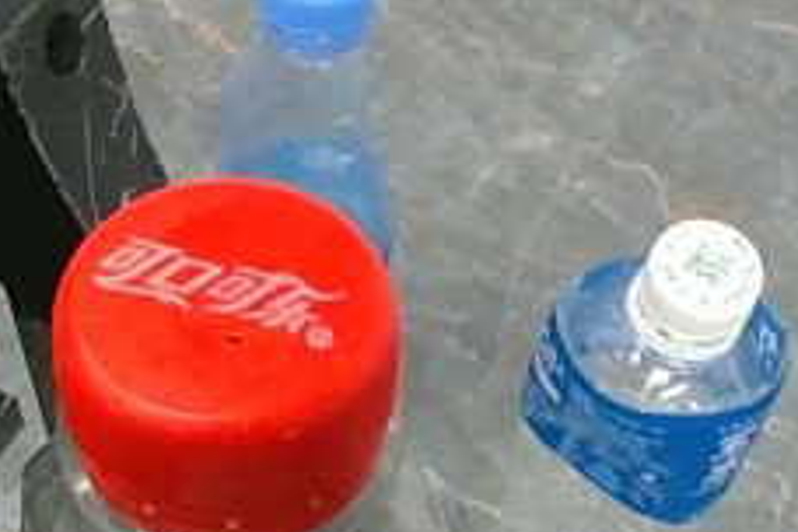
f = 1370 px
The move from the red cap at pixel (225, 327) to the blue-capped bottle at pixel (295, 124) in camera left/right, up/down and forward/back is 1 cm to the right, 8 cm up and 31 cm forward.
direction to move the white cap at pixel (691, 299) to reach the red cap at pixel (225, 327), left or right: left
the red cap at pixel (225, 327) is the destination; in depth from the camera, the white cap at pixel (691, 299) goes closer
